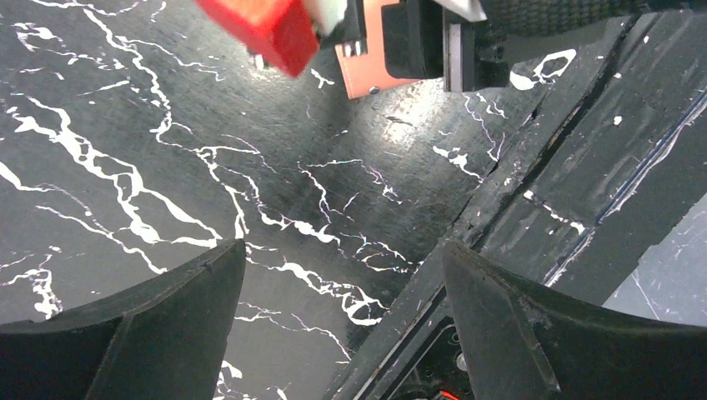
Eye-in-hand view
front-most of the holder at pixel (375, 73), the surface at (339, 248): The holder at pixel (375, 73).
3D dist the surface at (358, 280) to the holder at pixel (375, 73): 14.8 centimetres.
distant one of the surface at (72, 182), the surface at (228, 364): The surface at (228, 364).
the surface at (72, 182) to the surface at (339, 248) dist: 18.5 centimetres.
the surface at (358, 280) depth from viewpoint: 27.3 centimetres.
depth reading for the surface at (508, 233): 27.5 centimetres.
